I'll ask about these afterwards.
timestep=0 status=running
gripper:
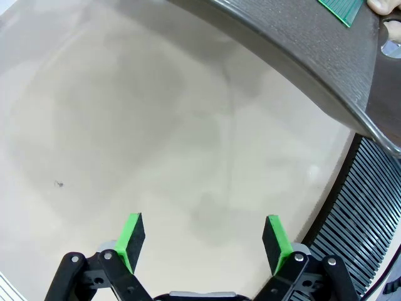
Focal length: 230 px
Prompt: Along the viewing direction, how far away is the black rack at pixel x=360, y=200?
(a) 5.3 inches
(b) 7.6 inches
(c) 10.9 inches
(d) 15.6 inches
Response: (c) 10.9 inches

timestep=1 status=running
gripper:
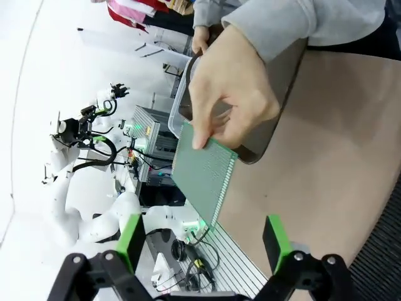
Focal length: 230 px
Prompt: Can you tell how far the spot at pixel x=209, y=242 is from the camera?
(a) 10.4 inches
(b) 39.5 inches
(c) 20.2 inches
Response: (b) 39.5 inches

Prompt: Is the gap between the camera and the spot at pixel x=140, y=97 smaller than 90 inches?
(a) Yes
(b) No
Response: (b) No

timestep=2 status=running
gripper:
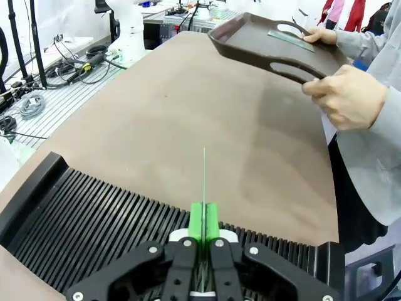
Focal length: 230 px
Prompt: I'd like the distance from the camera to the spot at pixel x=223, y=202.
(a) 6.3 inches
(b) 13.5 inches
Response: (b) 13.5 inches

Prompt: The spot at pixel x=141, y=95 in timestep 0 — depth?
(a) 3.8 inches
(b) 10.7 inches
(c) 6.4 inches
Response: (b) 10.7 inches

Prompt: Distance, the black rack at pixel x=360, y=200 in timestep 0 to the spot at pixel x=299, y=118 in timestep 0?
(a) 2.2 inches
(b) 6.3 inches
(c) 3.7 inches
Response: (b) 6.3 inches

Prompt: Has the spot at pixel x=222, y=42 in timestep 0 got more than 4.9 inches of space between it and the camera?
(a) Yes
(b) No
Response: (a) Yes

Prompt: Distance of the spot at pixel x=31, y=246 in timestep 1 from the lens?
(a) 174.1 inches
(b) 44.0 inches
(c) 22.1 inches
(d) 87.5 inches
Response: (d) 87.5 inches

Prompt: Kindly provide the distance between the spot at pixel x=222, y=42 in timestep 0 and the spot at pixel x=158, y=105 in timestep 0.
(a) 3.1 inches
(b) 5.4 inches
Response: (b) 5.4 inches

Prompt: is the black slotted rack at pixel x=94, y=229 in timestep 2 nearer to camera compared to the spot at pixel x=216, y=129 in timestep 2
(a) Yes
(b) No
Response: (a) Yes

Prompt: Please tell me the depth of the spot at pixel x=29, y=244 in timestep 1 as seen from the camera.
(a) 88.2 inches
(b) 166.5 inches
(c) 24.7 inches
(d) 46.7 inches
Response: (a) 88.2 inches

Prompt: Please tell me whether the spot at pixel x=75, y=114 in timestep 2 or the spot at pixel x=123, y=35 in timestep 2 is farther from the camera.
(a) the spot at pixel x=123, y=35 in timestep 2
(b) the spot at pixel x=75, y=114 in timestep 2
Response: (a) the spot at pixel x=123, y=35 in timestep 2

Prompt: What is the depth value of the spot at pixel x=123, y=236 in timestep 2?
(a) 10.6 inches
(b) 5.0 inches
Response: (a) 10.6 inches

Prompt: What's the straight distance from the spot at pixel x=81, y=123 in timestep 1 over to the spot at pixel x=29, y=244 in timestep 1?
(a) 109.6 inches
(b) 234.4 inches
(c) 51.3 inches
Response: (a) 109.6 inches

